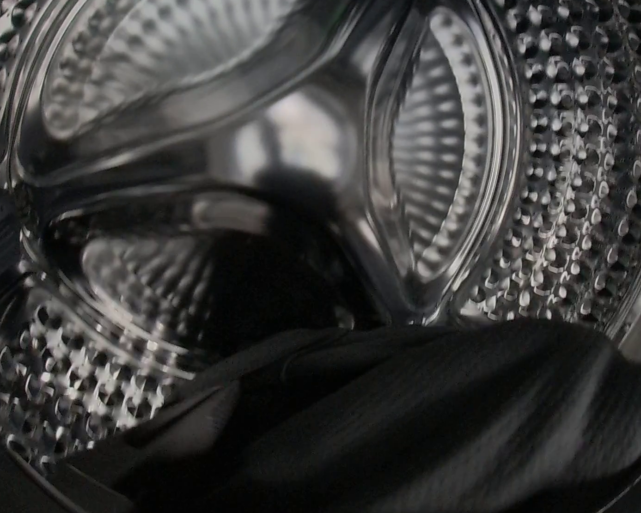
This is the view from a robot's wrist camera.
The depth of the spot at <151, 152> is 133 mm.
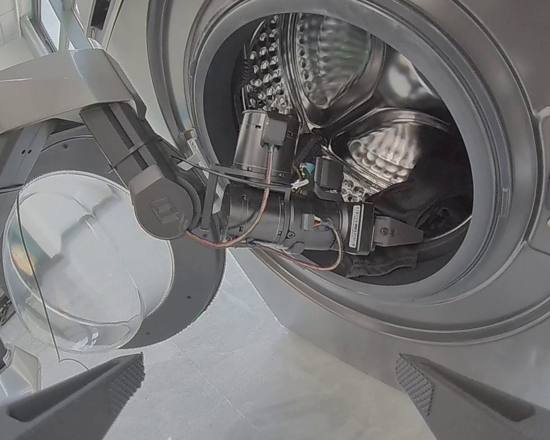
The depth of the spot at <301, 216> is 243 mm.
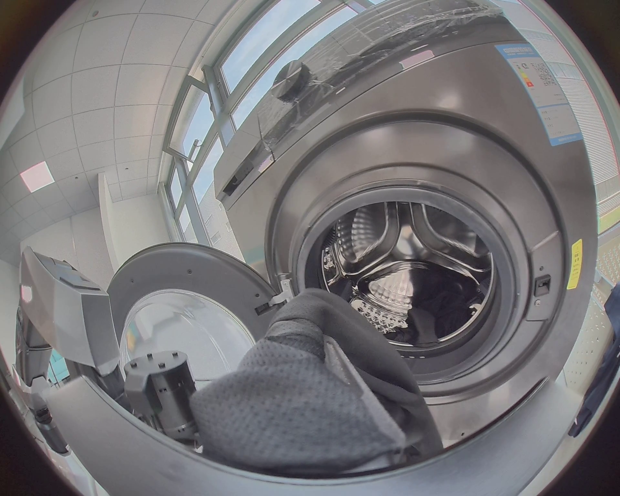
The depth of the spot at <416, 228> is 388 mm.
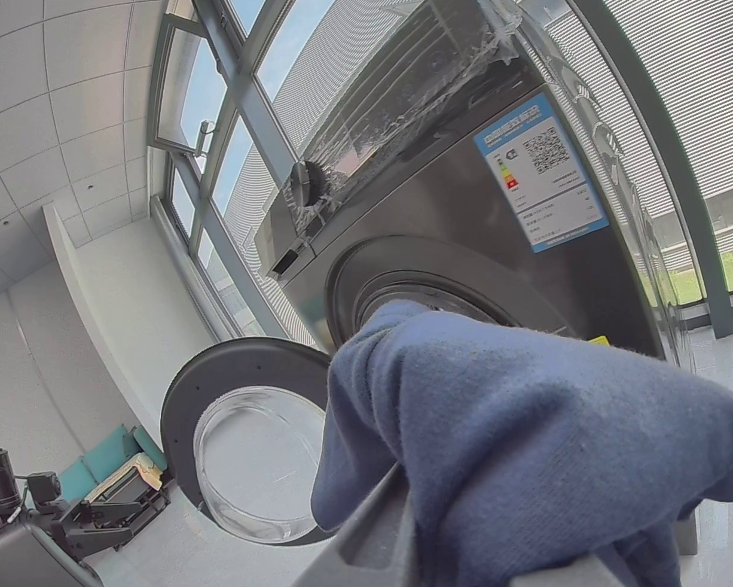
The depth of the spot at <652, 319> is 177 mm.
